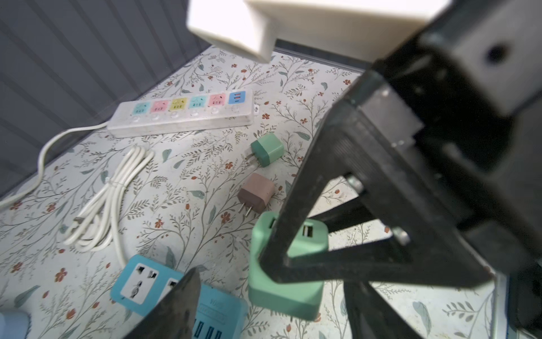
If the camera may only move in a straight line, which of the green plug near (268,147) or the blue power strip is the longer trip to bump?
the green plug
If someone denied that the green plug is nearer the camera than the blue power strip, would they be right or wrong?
right
